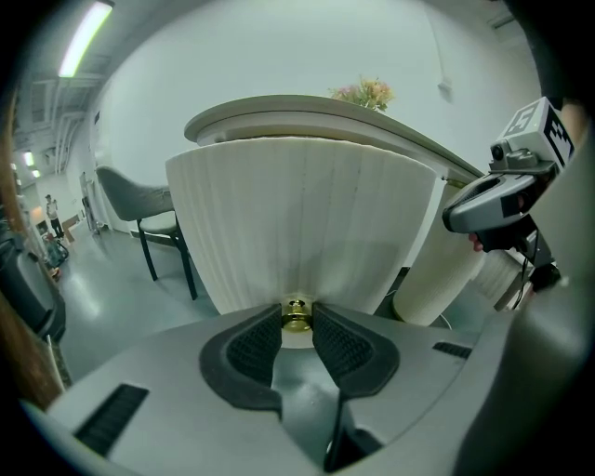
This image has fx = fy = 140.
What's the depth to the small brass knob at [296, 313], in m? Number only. 0.10
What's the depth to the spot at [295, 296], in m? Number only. 0.11
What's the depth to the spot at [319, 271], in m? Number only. 0.10
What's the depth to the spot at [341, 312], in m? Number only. 0.08
